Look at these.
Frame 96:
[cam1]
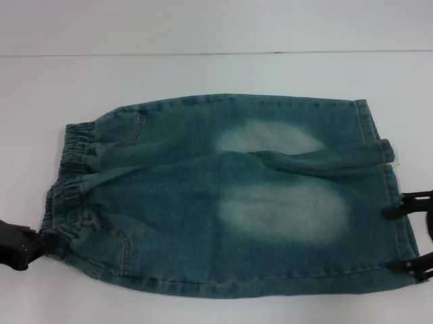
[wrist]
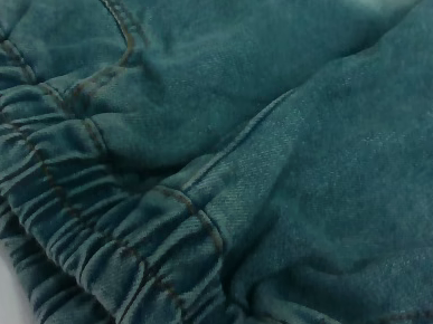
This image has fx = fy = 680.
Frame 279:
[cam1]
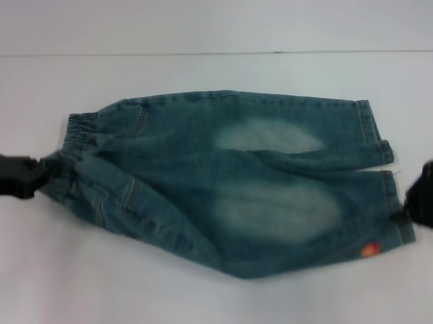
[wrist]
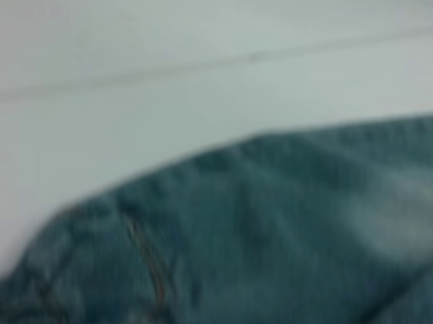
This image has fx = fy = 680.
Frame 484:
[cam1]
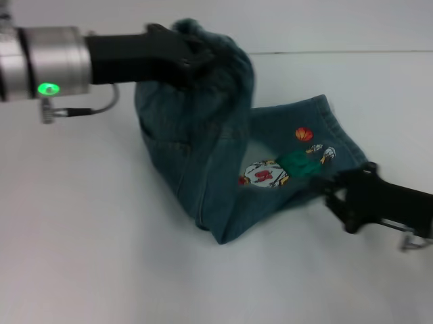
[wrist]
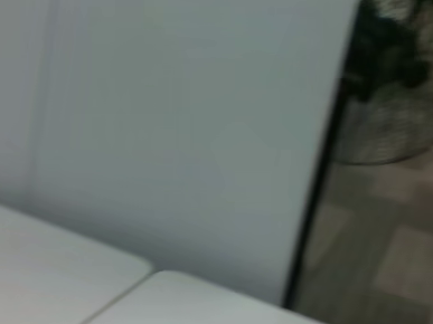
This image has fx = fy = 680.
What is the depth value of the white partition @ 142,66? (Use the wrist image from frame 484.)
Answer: ~88.5 cm.
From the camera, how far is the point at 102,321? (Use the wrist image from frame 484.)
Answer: ~71.5 cm.
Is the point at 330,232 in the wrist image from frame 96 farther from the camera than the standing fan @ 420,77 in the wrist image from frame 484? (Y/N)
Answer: N.
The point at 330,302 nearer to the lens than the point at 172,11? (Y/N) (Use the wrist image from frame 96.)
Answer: Y.
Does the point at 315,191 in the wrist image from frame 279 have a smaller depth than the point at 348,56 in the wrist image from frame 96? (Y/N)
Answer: N.
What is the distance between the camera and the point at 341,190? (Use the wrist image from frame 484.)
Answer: ~367.0 cm.
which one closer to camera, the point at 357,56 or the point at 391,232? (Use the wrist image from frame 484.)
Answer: The point at 357,56.
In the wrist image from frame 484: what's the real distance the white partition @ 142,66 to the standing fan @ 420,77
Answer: ~98.8 cm.
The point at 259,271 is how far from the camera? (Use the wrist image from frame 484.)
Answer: ~89.3 cm.
